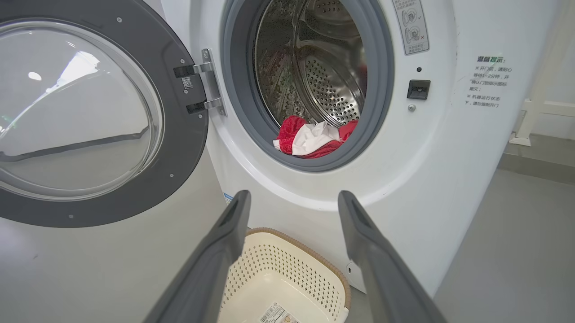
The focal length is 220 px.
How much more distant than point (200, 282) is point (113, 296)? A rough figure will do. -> By about 21 inches.
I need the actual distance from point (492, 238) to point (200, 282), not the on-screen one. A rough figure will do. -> About 33 inches apart.
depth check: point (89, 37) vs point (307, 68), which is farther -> I'd go with point (307, 68).
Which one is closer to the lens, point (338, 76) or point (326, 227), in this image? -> Point (326, 227).
